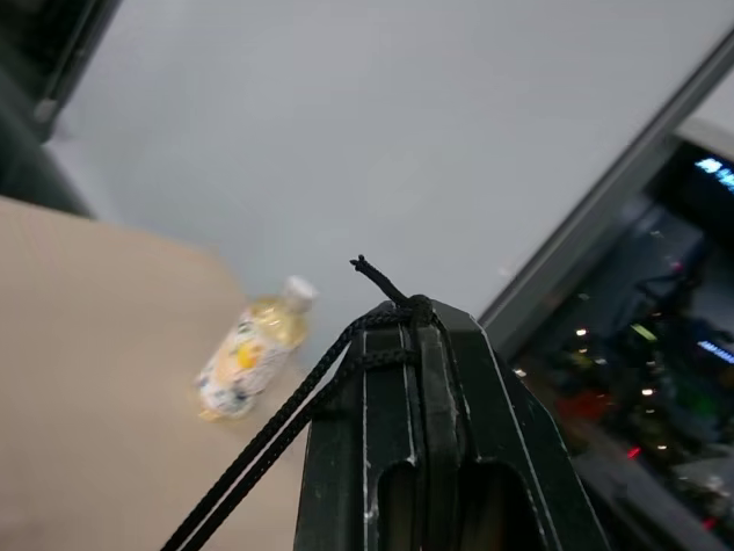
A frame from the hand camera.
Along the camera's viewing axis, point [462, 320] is 8.6 centimetres out.
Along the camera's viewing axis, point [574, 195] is 61.0 centimetres out.
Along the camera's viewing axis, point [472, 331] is 8.2 centimetres out.
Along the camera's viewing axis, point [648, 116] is 57.0 centimetres out.
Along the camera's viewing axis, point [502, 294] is 63.6 centimetres out.
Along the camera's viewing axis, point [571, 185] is 61.4 centimetres out.
